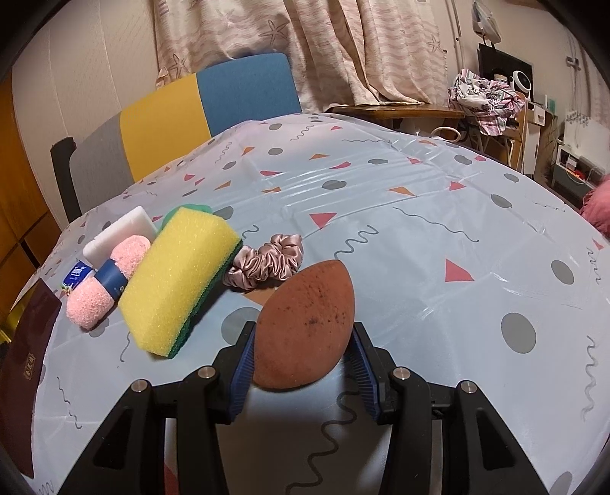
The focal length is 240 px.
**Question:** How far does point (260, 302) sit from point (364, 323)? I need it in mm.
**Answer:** 73

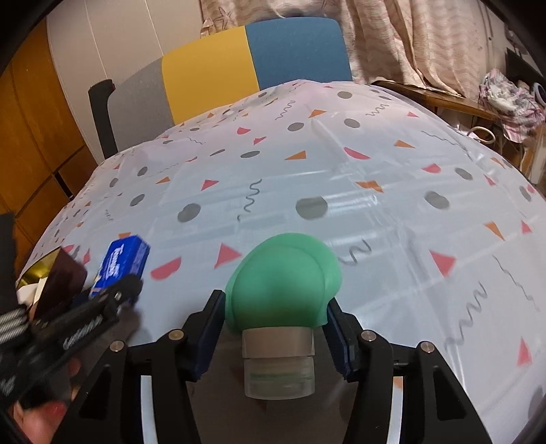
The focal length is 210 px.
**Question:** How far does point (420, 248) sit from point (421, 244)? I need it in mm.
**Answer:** 4

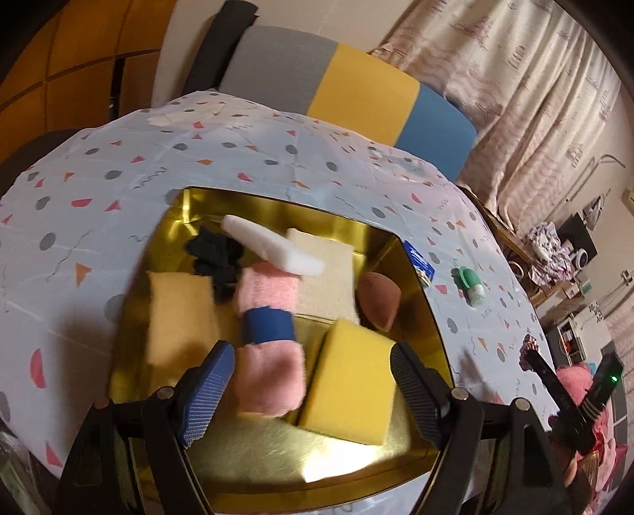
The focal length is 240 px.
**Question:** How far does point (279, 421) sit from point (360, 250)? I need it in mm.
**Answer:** 240

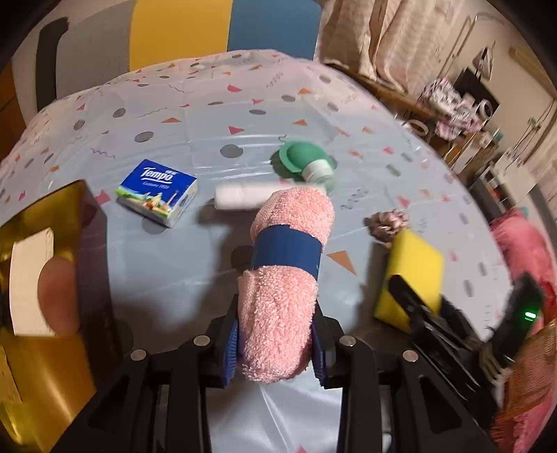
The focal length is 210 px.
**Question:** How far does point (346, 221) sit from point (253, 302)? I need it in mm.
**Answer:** 186

